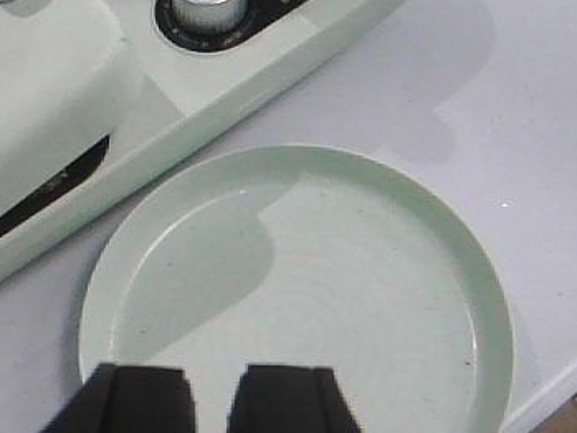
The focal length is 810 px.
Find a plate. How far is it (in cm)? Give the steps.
Pixel: (291, 253)
Endpoints: (80, 363), (508, 315)
Span in pixels = sqrt((508 - 80)^2 + (363 - 315)^2) = 431 px
Actual span ≈ 18.6 cm
Distance from the camera = focal length * actual span / span in pixels = 810 * 18.6 / 431 = 35.0 cm
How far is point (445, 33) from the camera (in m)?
0.439
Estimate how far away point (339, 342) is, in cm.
36.0
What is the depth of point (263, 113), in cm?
42.0
